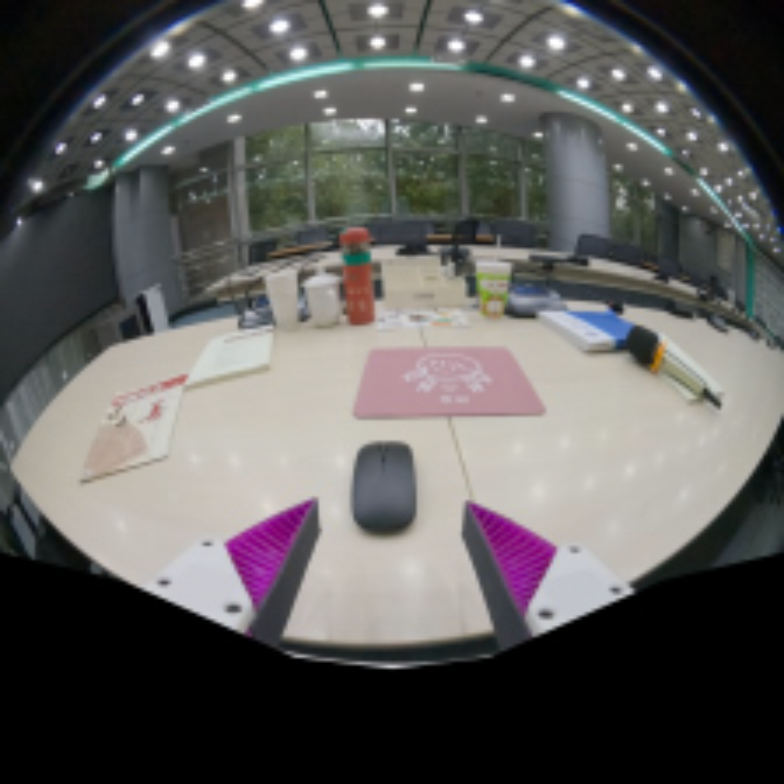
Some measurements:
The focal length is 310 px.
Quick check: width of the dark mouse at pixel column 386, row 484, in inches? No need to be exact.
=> I'd put it at 2 in.
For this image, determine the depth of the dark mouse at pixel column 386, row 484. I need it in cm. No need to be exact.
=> Somewhere near 26 cm.
